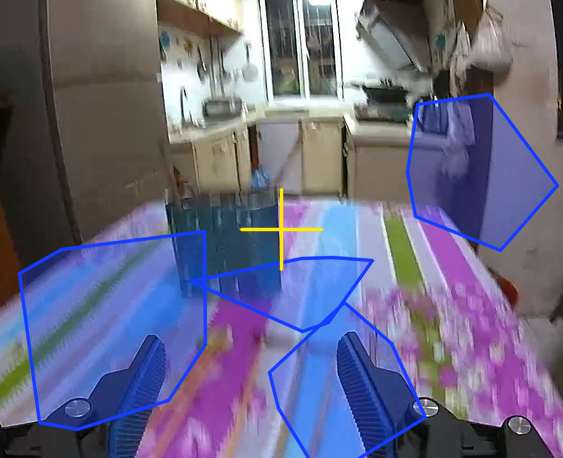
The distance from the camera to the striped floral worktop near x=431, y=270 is 50.9 cm.
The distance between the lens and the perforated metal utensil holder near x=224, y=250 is 43.4 cm.
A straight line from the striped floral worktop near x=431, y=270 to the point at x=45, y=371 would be 56.2 cm long.
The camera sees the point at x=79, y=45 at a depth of 76.7 cm.
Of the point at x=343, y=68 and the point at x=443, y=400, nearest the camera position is the point at x=443, y=400.
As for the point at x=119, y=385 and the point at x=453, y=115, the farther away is the point at x=453, y=115.
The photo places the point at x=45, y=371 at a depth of 31.6 cm.
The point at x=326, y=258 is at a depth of 56.6 cm.
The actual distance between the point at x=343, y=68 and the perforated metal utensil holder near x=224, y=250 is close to 329.7 cm.
